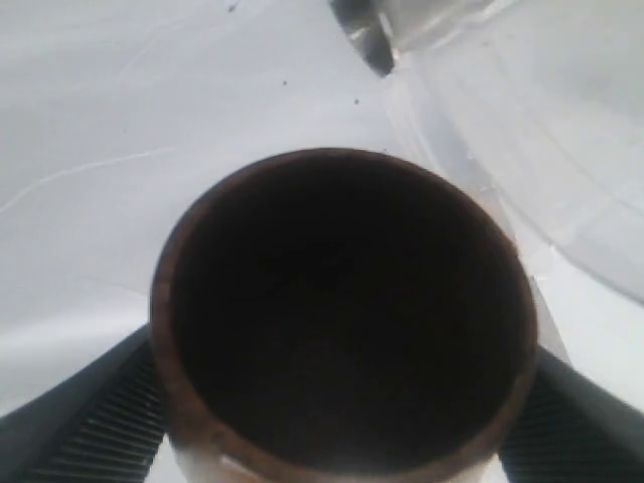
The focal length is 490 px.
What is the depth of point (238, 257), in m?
0.116
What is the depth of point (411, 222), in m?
0.115
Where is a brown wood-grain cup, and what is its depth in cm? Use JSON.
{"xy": [342, 322], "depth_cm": 14.4}
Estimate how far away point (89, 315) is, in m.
0.603
